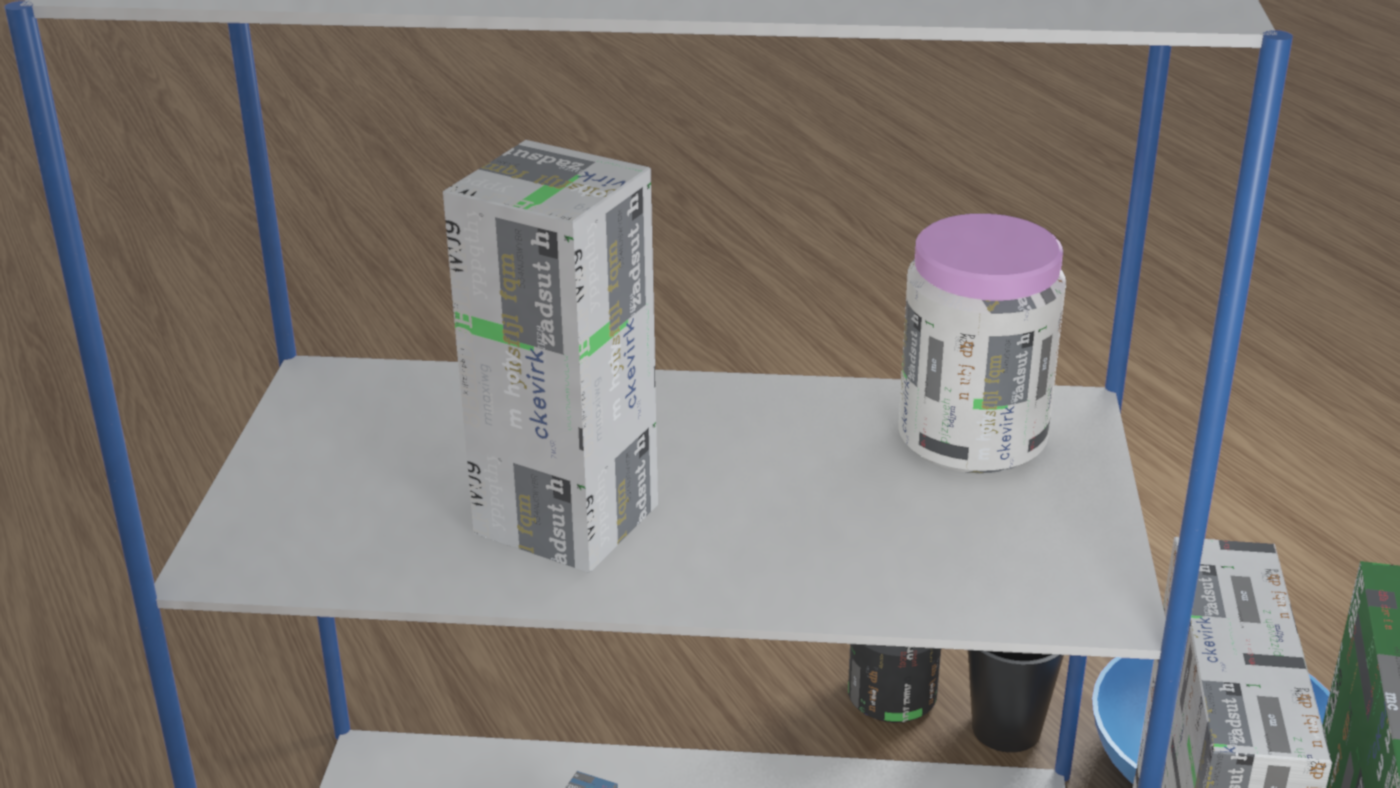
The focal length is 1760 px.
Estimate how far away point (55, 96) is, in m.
2.32
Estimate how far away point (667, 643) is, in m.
1.34
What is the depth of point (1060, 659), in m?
1.20
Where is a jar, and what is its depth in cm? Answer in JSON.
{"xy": [981, 342], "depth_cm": 92.7}
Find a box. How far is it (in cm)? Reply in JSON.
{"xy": [556, 349], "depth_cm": 83.8}
